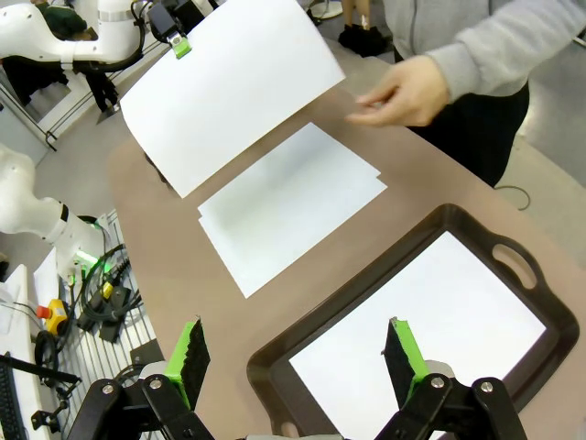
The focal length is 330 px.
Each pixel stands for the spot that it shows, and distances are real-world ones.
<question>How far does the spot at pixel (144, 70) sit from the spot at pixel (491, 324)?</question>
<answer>about 4476 mm</answer>
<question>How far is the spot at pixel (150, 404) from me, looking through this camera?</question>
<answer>about 82 mm</answer>
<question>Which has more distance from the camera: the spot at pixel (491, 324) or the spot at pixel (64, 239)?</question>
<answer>the spot at pixel (64, 239)</answer>
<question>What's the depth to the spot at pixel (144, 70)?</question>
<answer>about 3613 mm</answer>
